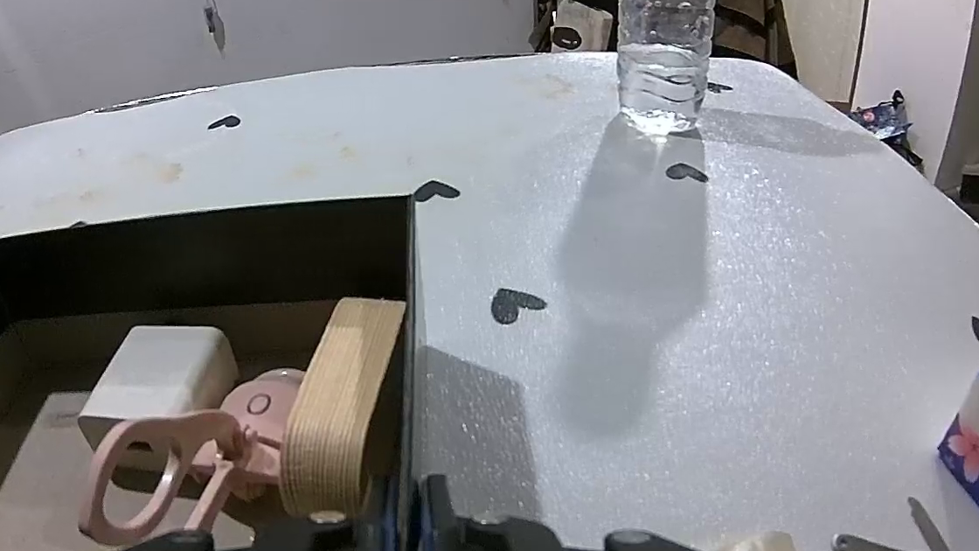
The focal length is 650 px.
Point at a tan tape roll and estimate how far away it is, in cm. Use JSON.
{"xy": [333, 414], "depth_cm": 18.5}
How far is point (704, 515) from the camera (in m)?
0.191
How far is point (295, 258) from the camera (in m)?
0.242
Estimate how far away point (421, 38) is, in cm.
108.9
